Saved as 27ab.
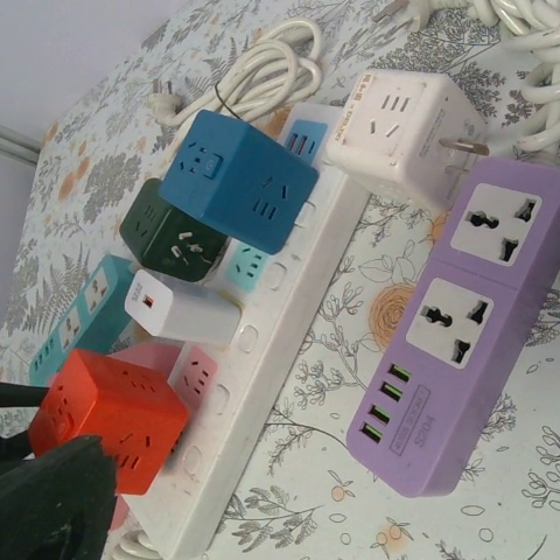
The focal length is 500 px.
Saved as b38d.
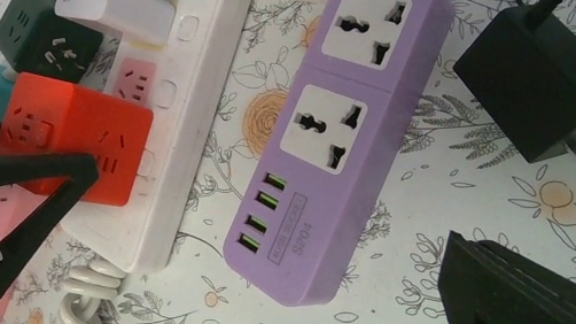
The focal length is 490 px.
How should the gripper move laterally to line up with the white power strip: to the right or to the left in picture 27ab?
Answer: Left.
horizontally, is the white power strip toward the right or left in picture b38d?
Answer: Left.
